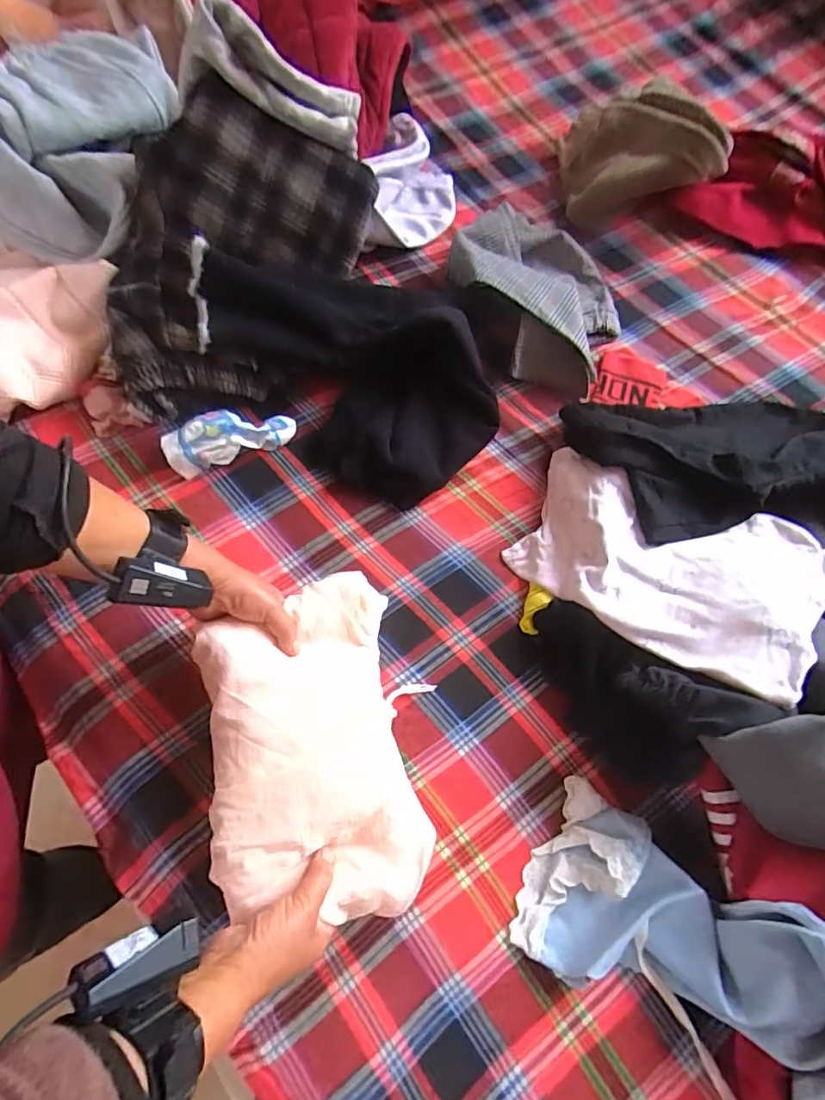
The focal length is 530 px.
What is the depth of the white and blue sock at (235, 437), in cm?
61.8
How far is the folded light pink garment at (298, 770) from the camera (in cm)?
49.3
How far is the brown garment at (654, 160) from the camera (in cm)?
78.1
